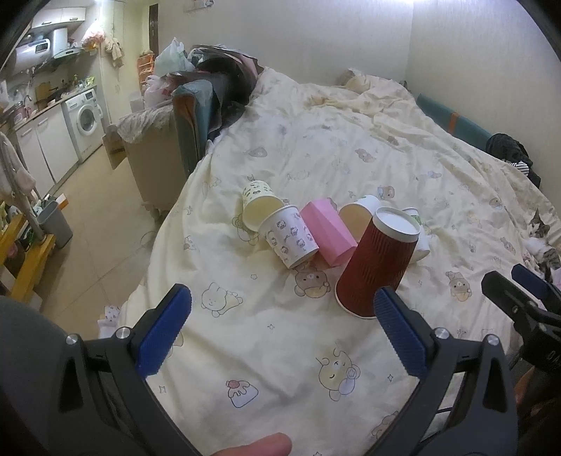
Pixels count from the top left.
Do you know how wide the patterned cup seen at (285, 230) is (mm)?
57 millimetres
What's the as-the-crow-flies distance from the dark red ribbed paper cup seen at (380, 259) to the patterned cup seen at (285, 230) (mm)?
132 millimetres
